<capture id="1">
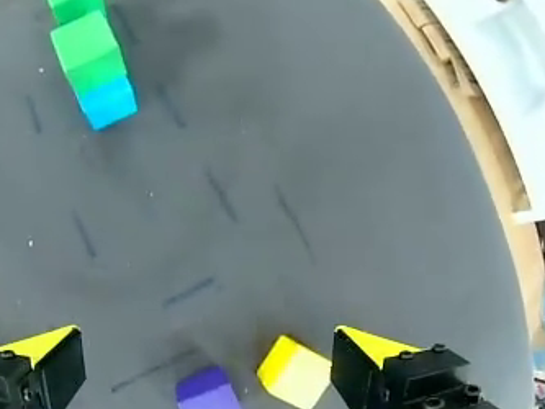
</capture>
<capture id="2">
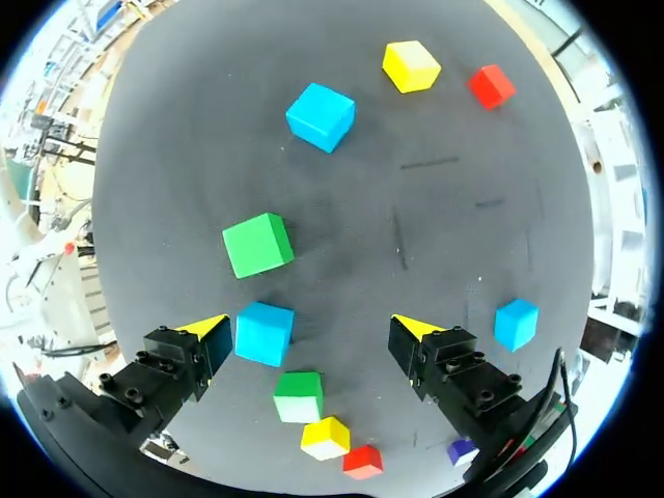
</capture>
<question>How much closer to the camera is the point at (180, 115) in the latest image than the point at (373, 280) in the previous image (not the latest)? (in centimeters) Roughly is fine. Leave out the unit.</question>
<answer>7</answer>
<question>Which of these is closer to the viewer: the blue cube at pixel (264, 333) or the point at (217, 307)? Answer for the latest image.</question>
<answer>blue cube at pixel (264, 333)</answer>
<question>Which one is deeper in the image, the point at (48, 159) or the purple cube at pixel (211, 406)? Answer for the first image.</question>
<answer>point at (48, 159)</answer>
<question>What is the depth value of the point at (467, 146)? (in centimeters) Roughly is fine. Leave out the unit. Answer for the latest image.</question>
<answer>13</answer>
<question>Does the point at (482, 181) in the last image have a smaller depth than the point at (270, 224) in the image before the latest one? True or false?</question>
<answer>true</answer>
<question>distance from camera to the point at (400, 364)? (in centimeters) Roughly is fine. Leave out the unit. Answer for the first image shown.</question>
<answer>8</answer>
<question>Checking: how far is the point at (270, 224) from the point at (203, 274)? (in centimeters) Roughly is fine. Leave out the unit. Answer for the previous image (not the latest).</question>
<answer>5</answer>
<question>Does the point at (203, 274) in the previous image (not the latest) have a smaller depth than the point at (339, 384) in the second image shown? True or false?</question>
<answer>false</answer>
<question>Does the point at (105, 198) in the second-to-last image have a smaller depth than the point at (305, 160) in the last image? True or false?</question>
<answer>false</answer>
